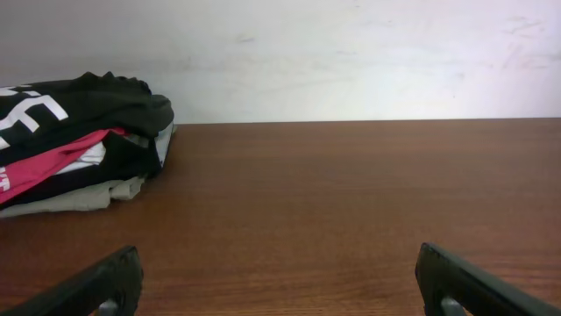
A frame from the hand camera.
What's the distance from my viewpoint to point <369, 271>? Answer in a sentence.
The camera is 29.3 cm from point <369, 271>.
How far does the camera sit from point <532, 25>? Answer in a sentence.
It's about 54.8 cm away.
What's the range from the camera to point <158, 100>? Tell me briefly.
Estimated at 43.3 cm.
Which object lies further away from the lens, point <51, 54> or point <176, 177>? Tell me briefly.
point <51, 54>
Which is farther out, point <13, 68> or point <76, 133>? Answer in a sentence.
I'd go with point <13, 68>.
